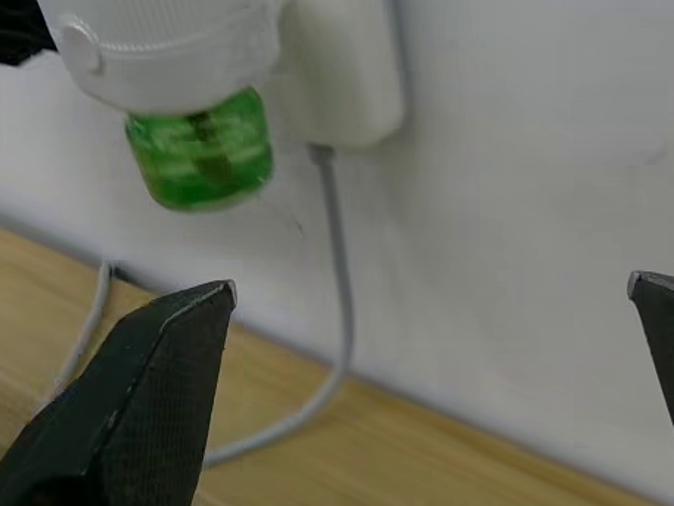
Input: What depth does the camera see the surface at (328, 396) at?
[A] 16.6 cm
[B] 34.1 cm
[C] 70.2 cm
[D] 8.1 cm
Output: B
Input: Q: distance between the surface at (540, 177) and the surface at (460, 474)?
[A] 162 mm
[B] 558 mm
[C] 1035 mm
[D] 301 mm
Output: A
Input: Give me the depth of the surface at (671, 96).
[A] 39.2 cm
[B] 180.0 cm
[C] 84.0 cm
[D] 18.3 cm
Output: D
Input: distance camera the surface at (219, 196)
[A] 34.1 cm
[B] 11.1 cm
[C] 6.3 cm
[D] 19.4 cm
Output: D
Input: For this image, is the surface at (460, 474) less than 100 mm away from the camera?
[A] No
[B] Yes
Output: A
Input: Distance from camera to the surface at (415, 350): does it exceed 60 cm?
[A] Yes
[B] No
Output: B
